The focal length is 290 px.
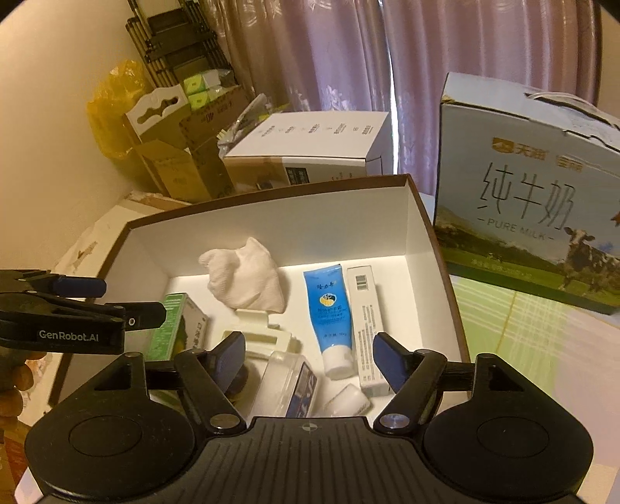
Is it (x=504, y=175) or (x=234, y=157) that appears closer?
(x=504, y=175)

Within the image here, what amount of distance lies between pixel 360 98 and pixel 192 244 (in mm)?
1173

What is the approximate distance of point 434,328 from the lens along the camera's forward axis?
0.722 ft

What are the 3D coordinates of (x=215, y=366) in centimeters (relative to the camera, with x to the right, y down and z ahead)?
(-3.3, 3.4, 9.3)

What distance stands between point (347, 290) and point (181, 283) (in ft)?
0.769

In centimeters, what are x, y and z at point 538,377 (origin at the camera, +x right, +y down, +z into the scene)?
(23.0, 10.9, 20.9)

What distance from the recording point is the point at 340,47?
3.261 ft

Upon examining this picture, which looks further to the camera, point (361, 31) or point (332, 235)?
point (361, 31)

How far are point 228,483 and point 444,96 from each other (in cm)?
24.6

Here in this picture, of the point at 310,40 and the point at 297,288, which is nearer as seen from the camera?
the point at 297,288

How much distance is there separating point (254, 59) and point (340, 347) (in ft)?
5.117

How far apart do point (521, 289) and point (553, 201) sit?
0.127m

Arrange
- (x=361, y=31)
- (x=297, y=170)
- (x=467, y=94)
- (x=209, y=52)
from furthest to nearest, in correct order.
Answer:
(x=209, y=52)
(x=361, y=31)
(x=297, y=170)
(x=467, y=94)

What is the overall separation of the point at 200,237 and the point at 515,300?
14.97 inches

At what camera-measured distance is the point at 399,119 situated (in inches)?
43.10

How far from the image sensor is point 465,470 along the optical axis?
3.9 centimetres

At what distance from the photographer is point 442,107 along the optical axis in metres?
0.178

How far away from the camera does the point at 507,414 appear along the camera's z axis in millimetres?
51

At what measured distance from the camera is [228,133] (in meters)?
0.873

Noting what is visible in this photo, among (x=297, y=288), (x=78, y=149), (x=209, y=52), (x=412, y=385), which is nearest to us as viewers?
(x=412, y=385)

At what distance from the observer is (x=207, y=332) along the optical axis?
12.92 inches

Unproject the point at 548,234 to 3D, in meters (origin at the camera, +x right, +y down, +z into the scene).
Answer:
(0.224, -0.032, 0.202)

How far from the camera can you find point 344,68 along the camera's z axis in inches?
42.11
